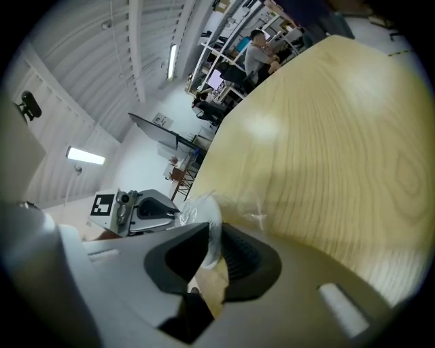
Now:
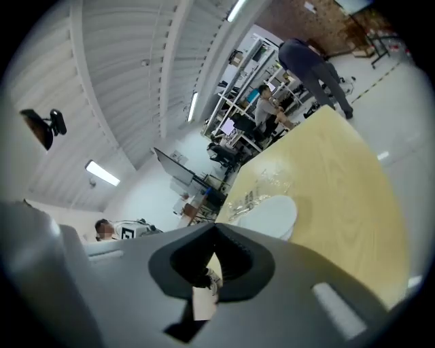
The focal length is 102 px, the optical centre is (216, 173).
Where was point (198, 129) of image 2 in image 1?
[181, 86]
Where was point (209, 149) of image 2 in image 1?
[194, 106]
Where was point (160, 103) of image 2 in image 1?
[132, 64]
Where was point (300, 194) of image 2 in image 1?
[303, 139]
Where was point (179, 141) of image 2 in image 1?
[161, 103]
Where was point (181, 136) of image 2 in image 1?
[162, 97]
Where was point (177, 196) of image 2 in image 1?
[166, 162]
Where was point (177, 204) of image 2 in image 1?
[166, 169]
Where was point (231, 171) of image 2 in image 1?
hidden
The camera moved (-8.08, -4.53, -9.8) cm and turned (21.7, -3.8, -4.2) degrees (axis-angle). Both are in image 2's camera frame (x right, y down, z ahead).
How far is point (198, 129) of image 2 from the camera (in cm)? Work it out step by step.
Same point in image 1: (181, 86)
Lens distortion: too large to triangulate
Depth ≈ 428.4 cm
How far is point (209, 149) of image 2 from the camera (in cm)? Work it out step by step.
Same point in image 1: (194, 106)
Lens distortion: too large to triangulate
Depth ≈ 257.3 cm
